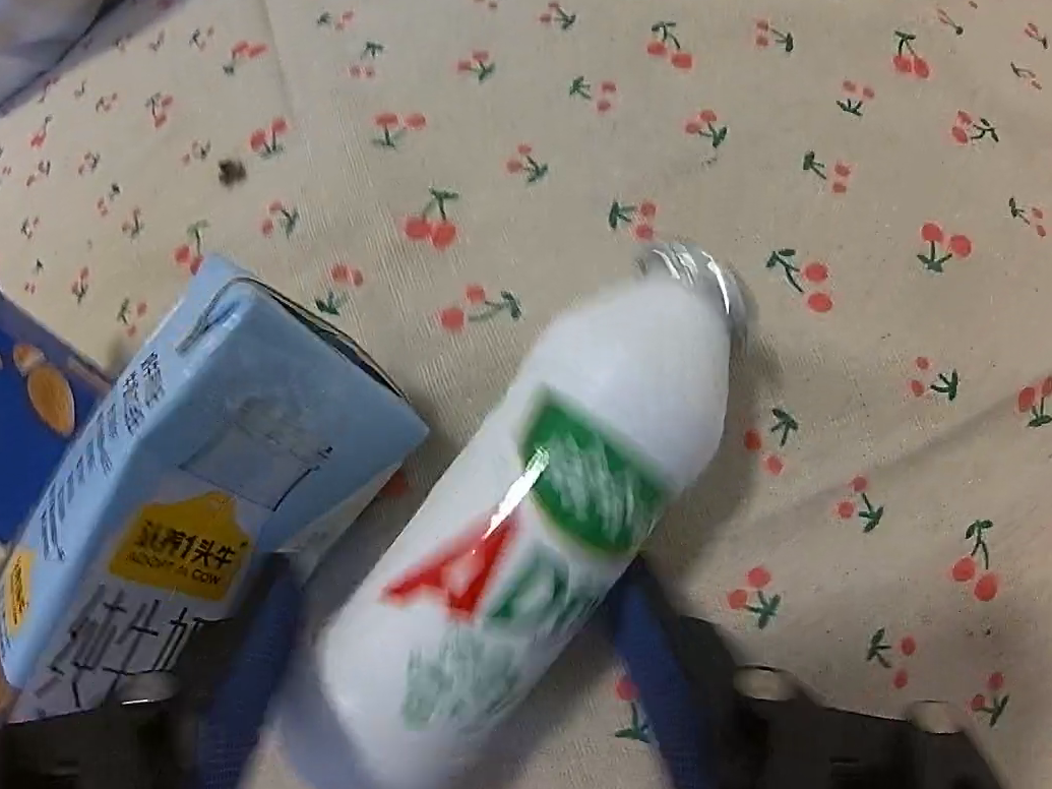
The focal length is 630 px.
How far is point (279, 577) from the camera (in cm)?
10.5
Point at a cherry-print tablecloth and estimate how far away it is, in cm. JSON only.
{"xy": [911, 148], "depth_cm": 12.3}
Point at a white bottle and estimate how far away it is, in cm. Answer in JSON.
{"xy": [535, 525], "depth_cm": 9.0}
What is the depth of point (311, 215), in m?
0.162
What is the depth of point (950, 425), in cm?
10.7
